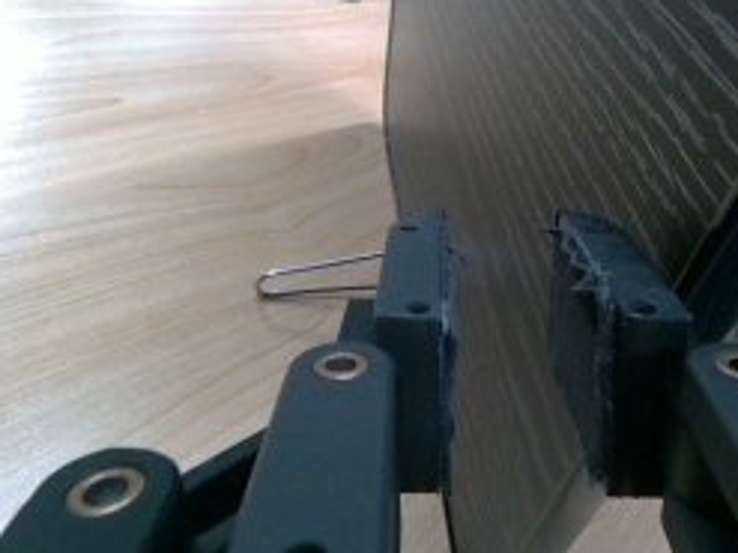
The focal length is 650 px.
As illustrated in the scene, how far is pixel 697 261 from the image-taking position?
0.080 metres

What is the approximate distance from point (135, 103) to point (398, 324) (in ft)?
0.965

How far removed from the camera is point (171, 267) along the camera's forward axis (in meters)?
0.272

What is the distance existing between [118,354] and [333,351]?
0.183 meters

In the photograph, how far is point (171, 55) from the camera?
0.371 m

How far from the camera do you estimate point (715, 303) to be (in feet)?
0.265

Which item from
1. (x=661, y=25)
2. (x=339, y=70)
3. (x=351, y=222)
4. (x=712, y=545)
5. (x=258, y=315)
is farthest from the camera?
(x=339, y=70)

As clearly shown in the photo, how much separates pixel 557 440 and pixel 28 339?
183 mm

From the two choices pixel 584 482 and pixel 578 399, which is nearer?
pixel 578 399

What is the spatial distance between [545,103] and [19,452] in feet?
0.594

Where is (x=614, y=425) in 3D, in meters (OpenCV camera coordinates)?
(0.030, 0.018, 0.077)

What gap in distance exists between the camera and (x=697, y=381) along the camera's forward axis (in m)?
0.066

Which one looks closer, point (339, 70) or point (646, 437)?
point (646, 437)

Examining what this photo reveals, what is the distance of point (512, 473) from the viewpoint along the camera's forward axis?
0.546 ft

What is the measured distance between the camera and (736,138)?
0.072m

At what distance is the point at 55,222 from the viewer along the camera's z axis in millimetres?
265

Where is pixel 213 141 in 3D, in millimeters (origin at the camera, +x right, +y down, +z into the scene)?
(-77, -68, 333)

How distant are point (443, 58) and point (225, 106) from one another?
151 mm

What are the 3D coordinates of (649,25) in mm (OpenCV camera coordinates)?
(41, -37, 90)

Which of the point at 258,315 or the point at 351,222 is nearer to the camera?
the point at 258,315

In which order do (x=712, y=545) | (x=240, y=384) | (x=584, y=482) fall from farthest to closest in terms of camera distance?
(x=240, y=384)
(x=584, y=482)
(x=712, y=545)

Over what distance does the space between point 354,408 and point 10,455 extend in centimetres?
17.6

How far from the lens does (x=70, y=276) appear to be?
0.251m
